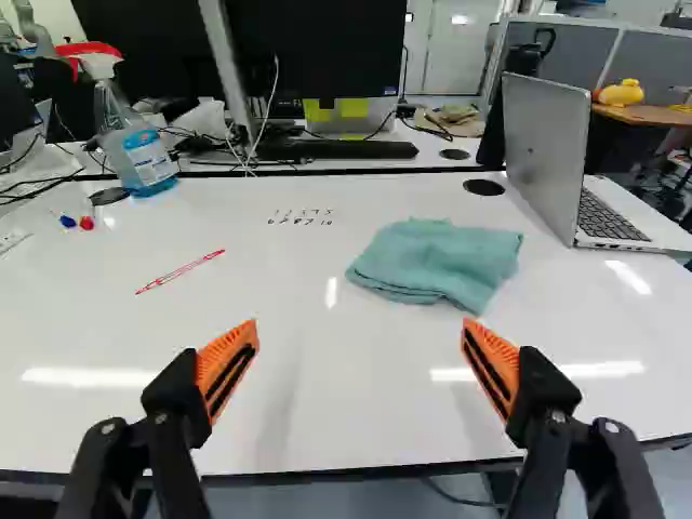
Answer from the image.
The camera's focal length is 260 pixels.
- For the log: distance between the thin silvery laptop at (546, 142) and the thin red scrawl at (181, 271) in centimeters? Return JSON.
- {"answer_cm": 56.6}
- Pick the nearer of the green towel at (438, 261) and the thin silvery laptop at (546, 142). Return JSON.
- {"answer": "green towel"}
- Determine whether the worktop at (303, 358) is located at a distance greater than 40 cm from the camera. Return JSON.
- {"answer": false}
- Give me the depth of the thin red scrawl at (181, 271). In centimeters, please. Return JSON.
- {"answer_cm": 35.1}
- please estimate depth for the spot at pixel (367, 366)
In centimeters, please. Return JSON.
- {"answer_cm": 24.6}
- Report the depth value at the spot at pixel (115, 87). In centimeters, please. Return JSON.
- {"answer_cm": 42.3}
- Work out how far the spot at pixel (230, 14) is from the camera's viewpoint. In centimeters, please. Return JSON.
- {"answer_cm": 52.8}
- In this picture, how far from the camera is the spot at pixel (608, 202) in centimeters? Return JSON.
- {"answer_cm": 49.7}
